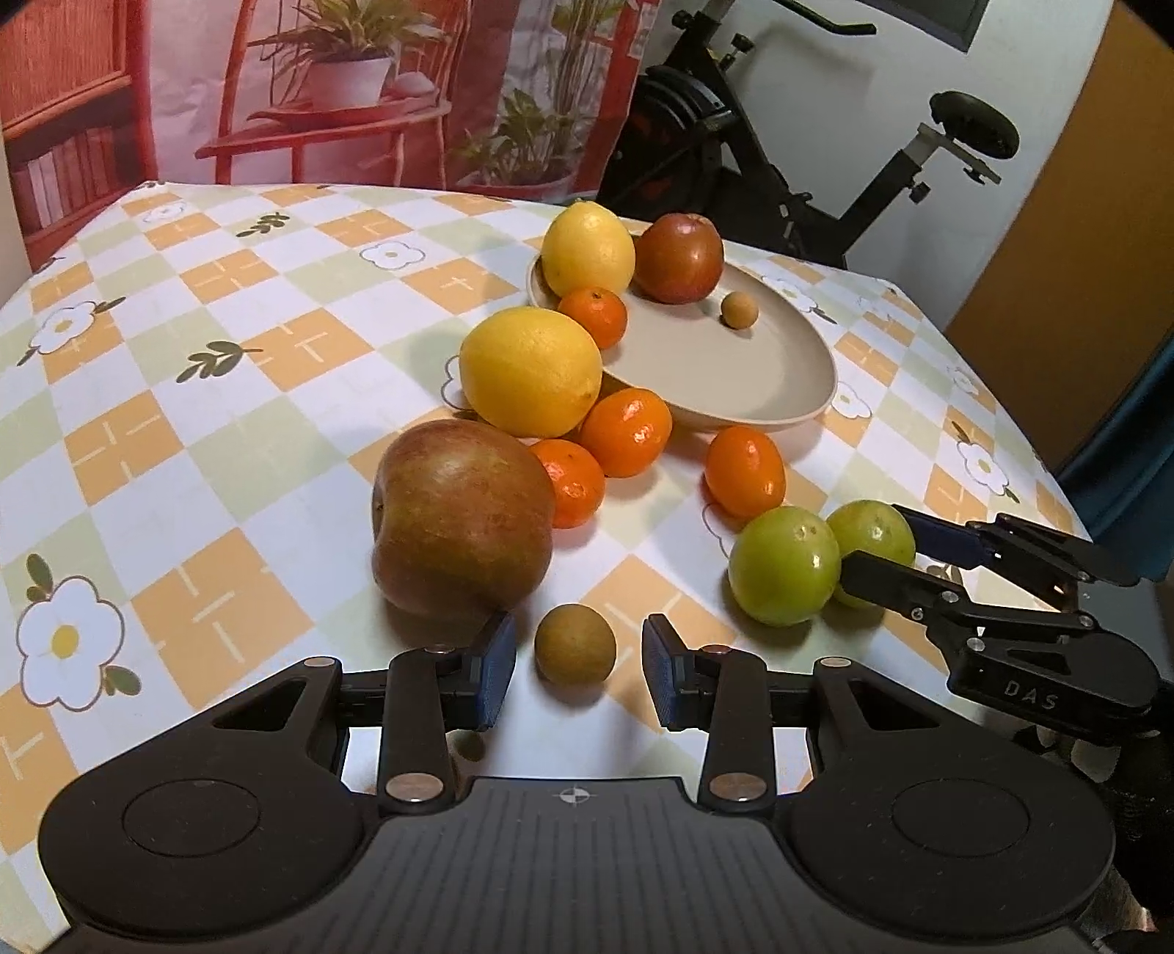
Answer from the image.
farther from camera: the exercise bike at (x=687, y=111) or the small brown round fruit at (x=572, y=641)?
The exercise bike.

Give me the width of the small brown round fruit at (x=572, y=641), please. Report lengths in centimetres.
2.6 centimetres.

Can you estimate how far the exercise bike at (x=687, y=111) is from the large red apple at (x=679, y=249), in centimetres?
107.1 centimetres.

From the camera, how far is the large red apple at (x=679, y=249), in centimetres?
31.5 centimetres.

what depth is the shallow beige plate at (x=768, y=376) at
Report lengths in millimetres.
326 millimetres.

